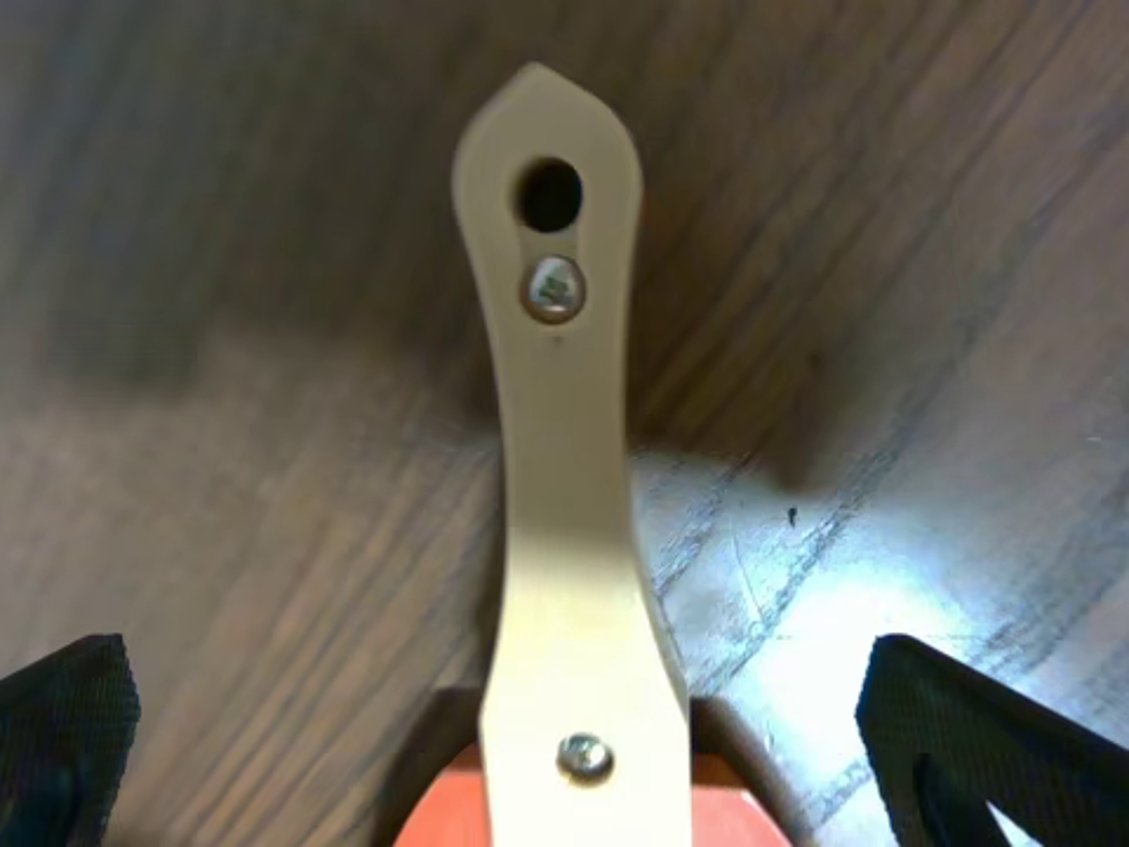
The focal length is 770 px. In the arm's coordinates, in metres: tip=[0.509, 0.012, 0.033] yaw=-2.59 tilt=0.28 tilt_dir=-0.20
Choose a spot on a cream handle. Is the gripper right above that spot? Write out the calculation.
Cream handle: pixel (584, 683)
Where the gripper would land: (523, 609)
Error right in the image: about 0.010 m
Error up in the image: about -0.012 m
Image right, in the arm's axes = (cos(yaw), sin(yaw)) = (cos(-2.59), sin(-2.59)) = (-0.852, -0.524)
Image up, in the arm's axes = (-sin(yaw), cos(yaw)) = (0.524, -0.852)
Move = error right * image right + error up * image up = 0.010 * (-0.852, -0.524) + (-0.012) * (0.524, -0.852) = (-0.015, 0.005) m
New position = tip + move = (0.509, 0.012) + (-0.015, 0.005) = (0.494, 0.017) m
Length of the move = sqrt((-0.015)^2 + 0.005^2) = 0.016 m
Lined up (within 0.02 m)? 0.016 < 0.02, so yes
